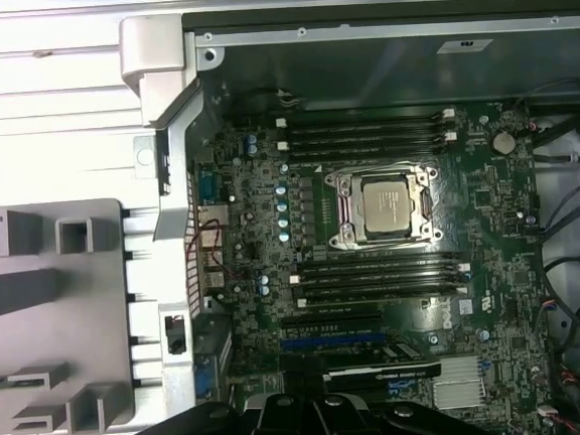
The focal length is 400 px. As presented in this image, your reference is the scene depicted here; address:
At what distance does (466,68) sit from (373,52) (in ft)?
0.295

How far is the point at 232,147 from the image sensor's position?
359 millimetres

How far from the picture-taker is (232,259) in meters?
0.352

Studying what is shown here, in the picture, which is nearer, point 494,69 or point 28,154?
point 494,69

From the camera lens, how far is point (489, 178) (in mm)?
370

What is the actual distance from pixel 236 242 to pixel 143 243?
0.295 ft

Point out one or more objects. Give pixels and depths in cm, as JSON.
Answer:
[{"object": "small sticker", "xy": [462, 46], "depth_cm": 25.3}, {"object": "case wall", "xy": [358, 71], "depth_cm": 27.9}]

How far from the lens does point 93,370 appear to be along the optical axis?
1.161 ft

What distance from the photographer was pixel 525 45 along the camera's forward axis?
24.6 cm

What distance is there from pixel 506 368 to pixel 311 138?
272 mm

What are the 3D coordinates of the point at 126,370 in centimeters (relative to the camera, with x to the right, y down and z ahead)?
(-15.0, 14.0, 35.6)

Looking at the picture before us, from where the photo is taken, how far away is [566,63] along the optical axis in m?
0.289

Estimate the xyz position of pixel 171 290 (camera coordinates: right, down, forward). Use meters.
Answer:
(-0.061, 0.037, 0.201)

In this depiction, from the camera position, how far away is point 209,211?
325 millimetres

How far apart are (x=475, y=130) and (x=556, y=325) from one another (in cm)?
19.3

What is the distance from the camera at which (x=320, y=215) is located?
360mm

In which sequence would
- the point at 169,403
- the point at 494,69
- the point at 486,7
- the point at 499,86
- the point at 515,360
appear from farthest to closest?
the point at 515,360 → the point at 499,86 → the point at 494,69 → the point at 486,7 → the point at 169,403

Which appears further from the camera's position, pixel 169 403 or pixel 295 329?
pixel 295 329
